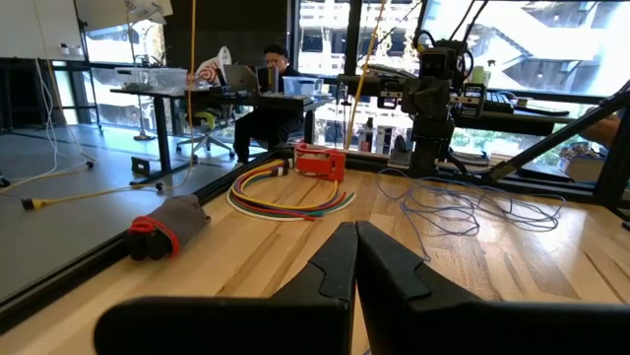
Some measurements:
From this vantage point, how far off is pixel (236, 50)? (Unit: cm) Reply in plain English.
The camera sees pixel (236, 50) at a depth of 355 cm.
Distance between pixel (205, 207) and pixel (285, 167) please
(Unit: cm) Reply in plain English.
The straight-line distance between pixel (205, 207) and pixel (285, 167) is 24 cm.
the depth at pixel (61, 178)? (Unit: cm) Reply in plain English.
From the lens, pixel (61, 178) is about 291 cm away.
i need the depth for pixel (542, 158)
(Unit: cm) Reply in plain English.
The z-distance from the camera to pixel (542, 158) is 81 cm.
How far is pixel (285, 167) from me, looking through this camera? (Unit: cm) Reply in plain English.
The camera is separated from pixel (285, 167) by 73 cm.
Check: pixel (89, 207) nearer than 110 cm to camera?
No
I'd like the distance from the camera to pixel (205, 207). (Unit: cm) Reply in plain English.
By my estimate, pixel (205, 207) is 53 cm from the camera.
